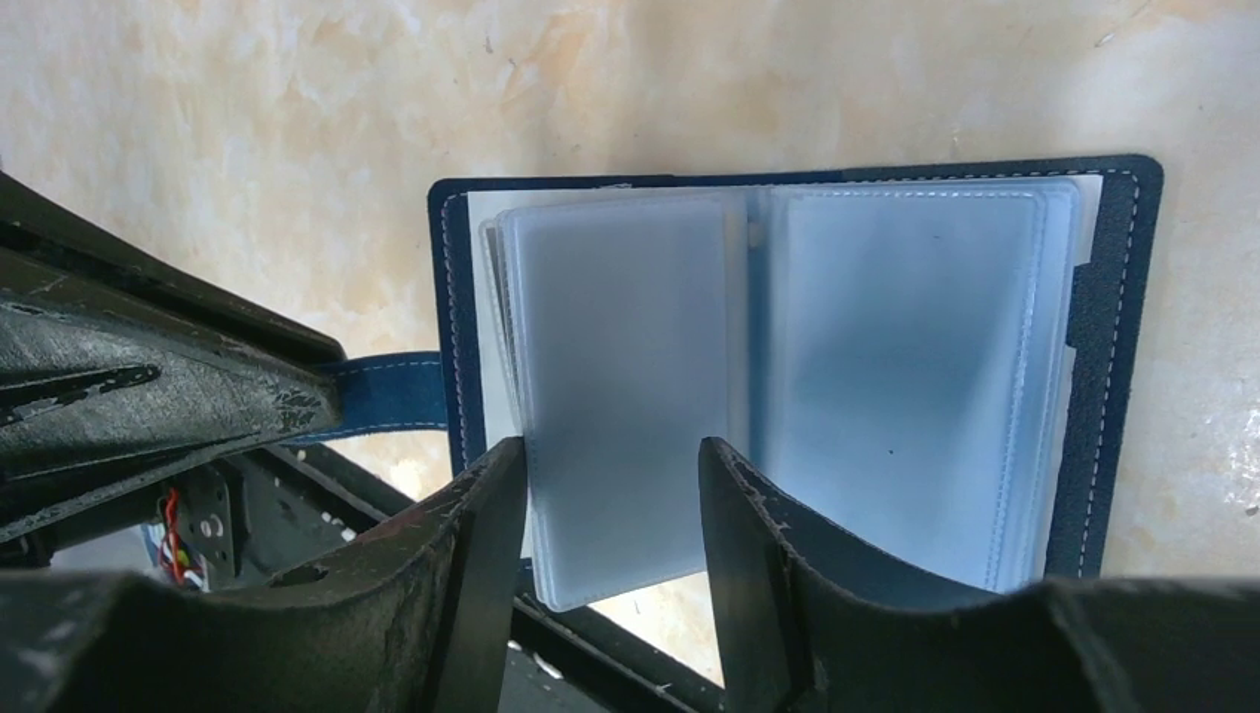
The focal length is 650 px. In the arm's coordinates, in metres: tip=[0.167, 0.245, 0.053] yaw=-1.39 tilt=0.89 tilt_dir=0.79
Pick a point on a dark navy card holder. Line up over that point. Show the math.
Dark navy card holder: at (1112, 357)
Spot straight below the gripper: (613, 449)
Error right in the image: about 0.092 m
Error up in the image: about 0.026 m
Image right, in the arm's axes = (cos(yaw), sin(yaw)) = (cos(-1.39), sin(-1.39)) = (0.180, -0.984)
Image up, in the arm's axes = (-sin(yaw), cos(yaw)) = (0.984, 0.180)
Move = error right * image right + error up * image up = 0.092 * (0.180, -0.984) + 0.026 * (0.984, 0.180) = (0.042, -0.086) m
Target = tip + move = (0.167, 0.245) + (0.042, -0.086) = (0.209, 0.159) m
Distance to move = sqrt(0.042^2 + (-0.086)^2) = 0.096 m
Already lined up (within 0.02 m)? 0.096 >= 0.02, so no
